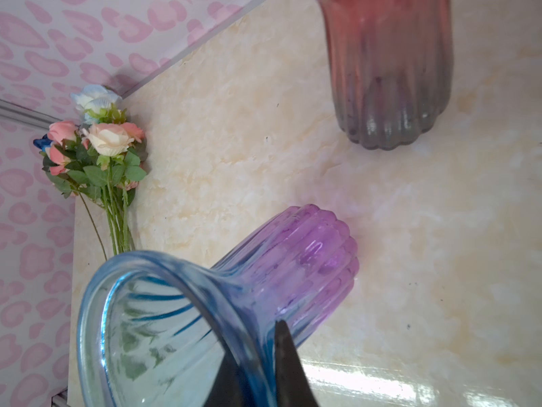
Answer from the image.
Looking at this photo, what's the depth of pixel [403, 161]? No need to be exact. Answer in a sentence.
In this image, the depth of pixel [403, 161] is roughly 253 millimeters.
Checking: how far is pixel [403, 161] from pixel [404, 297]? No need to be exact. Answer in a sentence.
The distance of pixel [403, 161] from pixel [404, 297] is about 133 millimeters.
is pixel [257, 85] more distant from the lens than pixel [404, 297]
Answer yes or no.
Yes
